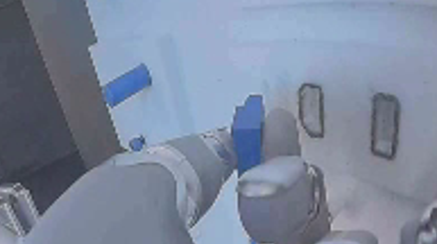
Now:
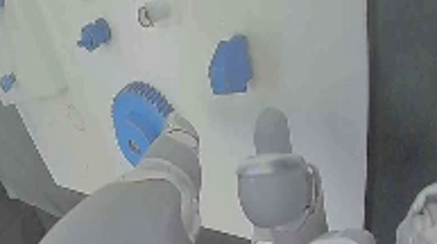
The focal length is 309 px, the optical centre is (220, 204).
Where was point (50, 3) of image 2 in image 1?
[205, 110]
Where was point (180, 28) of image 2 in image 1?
[348, 223]
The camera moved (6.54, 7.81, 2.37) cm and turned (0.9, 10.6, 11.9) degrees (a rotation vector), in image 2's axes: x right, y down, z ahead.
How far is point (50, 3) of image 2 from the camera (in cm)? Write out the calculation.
Same point in image 1: (205, 110)
Lens distortion: too large to triangulate
Depth by eye ≈ 19.5 cm
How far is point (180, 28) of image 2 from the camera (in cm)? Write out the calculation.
Same point in image 1: (348, 223)
Lens distortion: too large to triangulate
Depth by eye ≈ 16.0 cm
